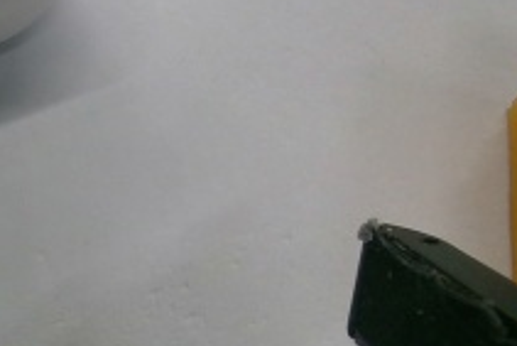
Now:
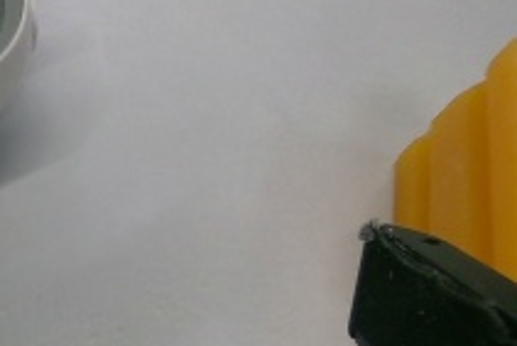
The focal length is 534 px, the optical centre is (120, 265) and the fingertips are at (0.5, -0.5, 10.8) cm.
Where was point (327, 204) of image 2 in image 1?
[427, 153]
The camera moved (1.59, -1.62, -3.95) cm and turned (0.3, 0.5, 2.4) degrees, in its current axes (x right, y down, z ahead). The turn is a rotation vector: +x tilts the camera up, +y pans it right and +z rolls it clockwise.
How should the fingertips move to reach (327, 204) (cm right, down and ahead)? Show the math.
In image 1: (427, 153)
Lens distortion: small
Corrected for the turn = (427, 153) rotated by (-0.3, -0.5, -2.4) degrees = (416, 144)
Shift in x = 416 - 327 = 89 px
Pixels from centre = 416 - 120 = 296 px
Depth = (focal length * move right - pixels from centre * move ahead) / shift = (534 * 1.59 - 296 * (-3.95)) / 89 = (849.06 - (-1169.2)) / 89 = 2018.26 / 89 = 22.7 cm
Right of the camera = (x - centre x) * depth / focal length = (327 - 120) * 22.7 / 534 = 8.8 cm
Down from the camera = (y - centre y) * depth / focal length = (204 - 265) * 22.7 / 534 = -2.6 cm
From the fingertips = (right, down, depth) - fingertips = (8.8, -2.6, 22.7) - (0.5, -0.5, 10.8) = (8.3, -2.1, 11.9) cm
Between the fingers? no
